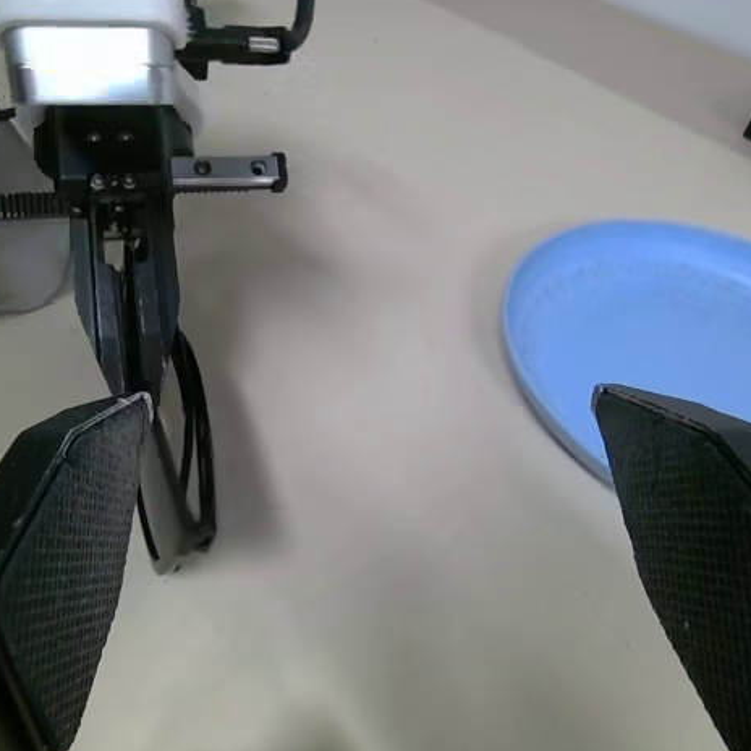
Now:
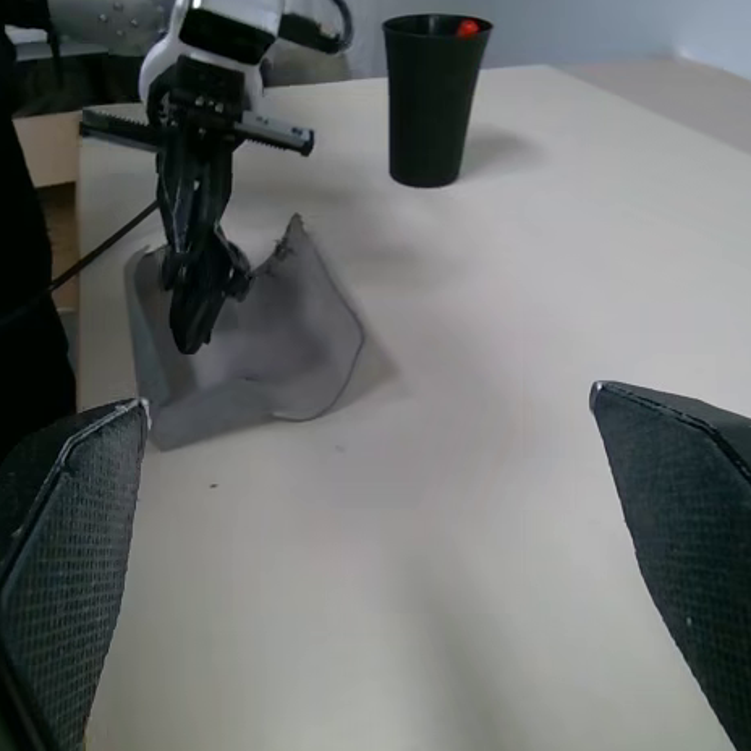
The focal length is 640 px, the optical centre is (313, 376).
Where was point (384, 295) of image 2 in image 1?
hidden
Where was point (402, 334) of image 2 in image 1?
hidden
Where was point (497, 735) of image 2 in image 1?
[236, 547]
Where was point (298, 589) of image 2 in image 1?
hidden
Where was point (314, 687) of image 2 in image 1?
hidden
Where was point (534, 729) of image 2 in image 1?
[267, 533]
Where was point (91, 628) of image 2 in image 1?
on the gripper
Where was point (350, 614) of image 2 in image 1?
hidden
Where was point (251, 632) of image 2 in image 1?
out of view
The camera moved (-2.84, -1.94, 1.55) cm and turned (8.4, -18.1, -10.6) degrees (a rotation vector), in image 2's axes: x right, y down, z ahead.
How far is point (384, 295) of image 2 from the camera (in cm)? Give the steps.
In image 1: hidden, so can't triangulate
Depth ≈ 38.6 cm
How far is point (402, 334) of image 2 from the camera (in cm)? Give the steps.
In image 1: hidden, so can't triangulate
Depth ≈ 35.7 cm
